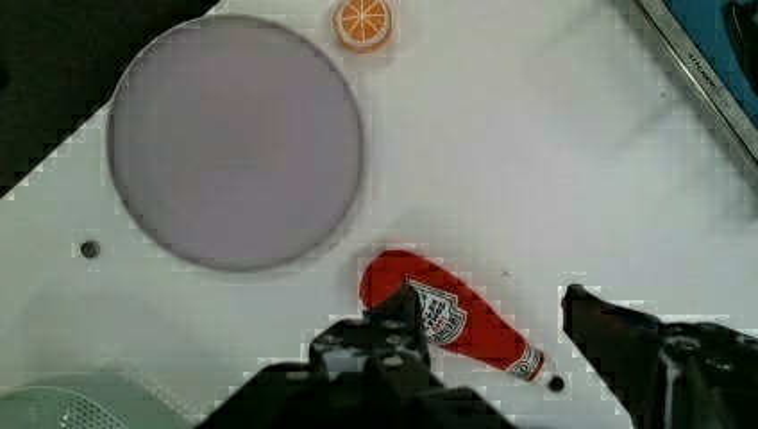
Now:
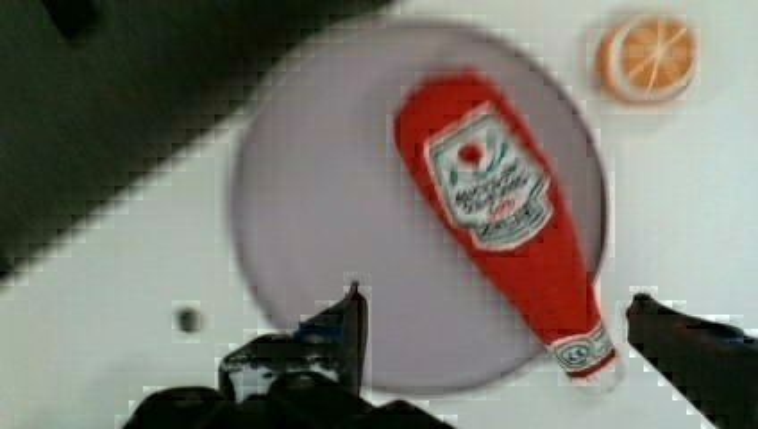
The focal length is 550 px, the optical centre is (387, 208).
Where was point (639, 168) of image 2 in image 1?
[690, 202]
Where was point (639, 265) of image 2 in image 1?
[697, 264]
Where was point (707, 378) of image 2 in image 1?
on the gripper
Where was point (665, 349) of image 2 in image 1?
on the gripper
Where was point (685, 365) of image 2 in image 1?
on the gripper
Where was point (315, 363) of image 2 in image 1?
on the gripper
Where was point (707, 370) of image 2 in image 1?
on the gripper
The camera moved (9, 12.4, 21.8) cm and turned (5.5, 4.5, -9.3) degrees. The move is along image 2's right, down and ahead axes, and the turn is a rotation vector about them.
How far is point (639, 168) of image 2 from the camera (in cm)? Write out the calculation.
Same point in image 1: (690, 202)
Lens distortion: small
Without the rotation = (690, 202) rotated by (-5.5, -4.5, 9.3) degrees = (631, 298)
Shift in y = 298 - 168 = 130 px
Pixels from centre = 298 - 208 = 90 px
Depth = (focal length · move down - pixels from centre · move ahead) / shift = (550 · 12.4 - 90 · 21.8) / 130 = (6820 - 1962) / 130 = 4858 / 130 = 37.4 cm
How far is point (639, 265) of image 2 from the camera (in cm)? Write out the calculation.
Same point in image 1: (697, 264)
Lens distortion: small
Without the rotation = (697, 264) rotated by (-5.5, -4.5, 9.3) degrees = (631, 360)
Shift in y = 360 - 265 = 95 px
Pixels from centre = 360 - 208 = 152 px
Depth = (focal length · move down - pixels from centre · move ahead) / shift = (550 · 12.4 - 152 · 21.8) / 95 = (6820 - 3313.6) / 95 = 3506.4 / 95 = 36.9 cm
